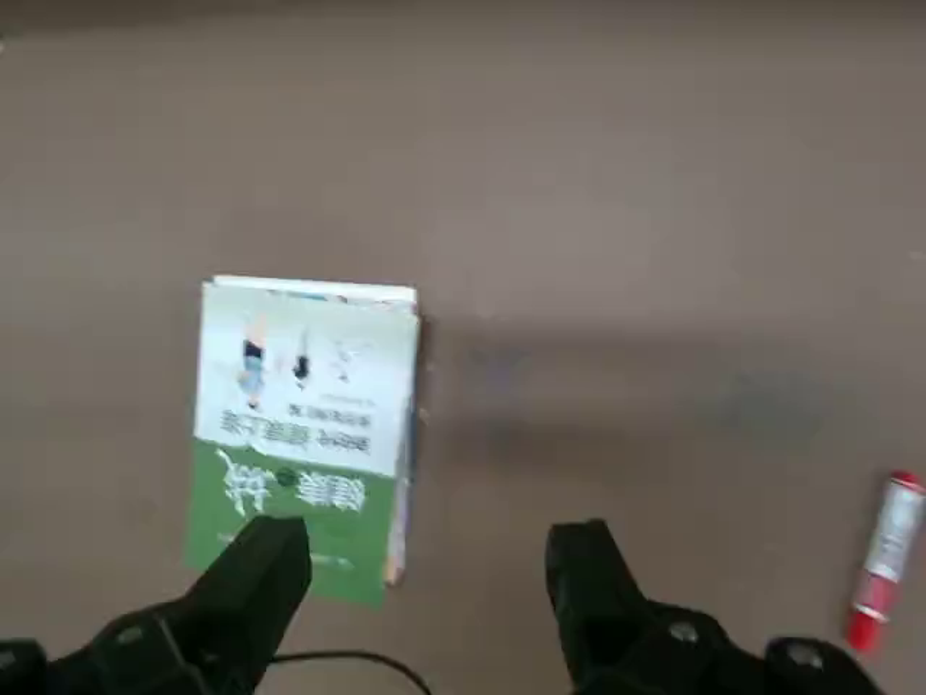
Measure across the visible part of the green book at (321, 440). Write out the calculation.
Actual size ≈ 17.6 cm
Edges: (195, 432), (411, 446)
Apparent size = sqrt((411 - 195)^2 + (446 - 432)^2) = 216 px
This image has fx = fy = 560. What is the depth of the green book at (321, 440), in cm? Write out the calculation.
Distance = focal length * actual size / apparent size = 560 * 17.6 / 216 = 45.6 cm
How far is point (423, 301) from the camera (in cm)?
45.8
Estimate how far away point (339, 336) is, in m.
0.43
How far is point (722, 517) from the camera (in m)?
0.44
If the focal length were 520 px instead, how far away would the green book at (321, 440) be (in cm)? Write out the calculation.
Distance = focal length * actual size / apparent size = 520 * 17.6 / 216 = 42.4 cm
